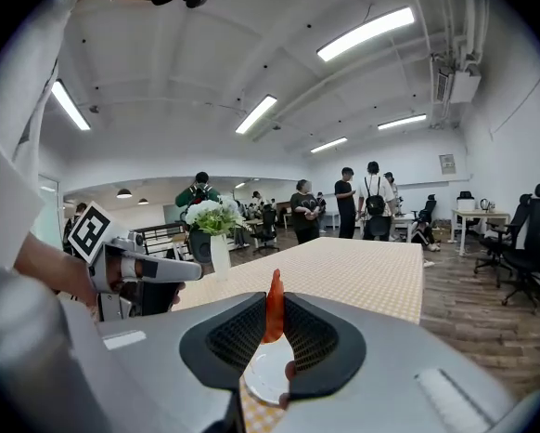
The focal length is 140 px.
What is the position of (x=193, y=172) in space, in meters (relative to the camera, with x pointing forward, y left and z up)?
(3.132, 1.866, 1.081)

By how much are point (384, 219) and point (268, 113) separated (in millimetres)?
3466

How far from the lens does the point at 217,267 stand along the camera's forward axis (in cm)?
59.7

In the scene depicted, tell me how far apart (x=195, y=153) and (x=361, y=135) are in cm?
500.7

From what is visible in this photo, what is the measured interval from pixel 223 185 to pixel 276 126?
3517mm

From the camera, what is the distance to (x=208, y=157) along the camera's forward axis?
11.023 feet

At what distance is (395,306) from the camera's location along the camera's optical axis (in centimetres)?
26.0

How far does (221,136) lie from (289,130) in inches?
78.68

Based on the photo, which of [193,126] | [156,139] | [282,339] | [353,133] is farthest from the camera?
[353,133]

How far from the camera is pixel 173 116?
104.32 inches

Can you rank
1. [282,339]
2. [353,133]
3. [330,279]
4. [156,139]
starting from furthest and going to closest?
[353,133]
[156,139]
[330,279]
[282,339]

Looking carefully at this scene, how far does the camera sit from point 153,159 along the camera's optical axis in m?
2.568

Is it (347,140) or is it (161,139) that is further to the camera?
(347,140)

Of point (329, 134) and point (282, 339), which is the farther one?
point (329, 134)

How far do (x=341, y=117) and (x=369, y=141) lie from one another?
60.91 inches

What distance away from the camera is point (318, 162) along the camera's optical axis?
547.7 cm

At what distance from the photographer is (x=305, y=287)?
47.1cm

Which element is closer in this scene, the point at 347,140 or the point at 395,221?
the point at 395,221

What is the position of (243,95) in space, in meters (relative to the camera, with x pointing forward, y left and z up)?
(2.422, 0.572, 2.549)

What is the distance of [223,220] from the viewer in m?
0.590

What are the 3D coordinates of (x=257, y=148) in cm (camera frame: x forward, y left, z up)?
(425.8, 41.0, 218.9)

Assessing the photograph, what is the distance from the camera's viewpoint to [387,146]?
11.260ft

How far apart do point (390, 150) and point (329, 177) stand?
237.9 centimetres
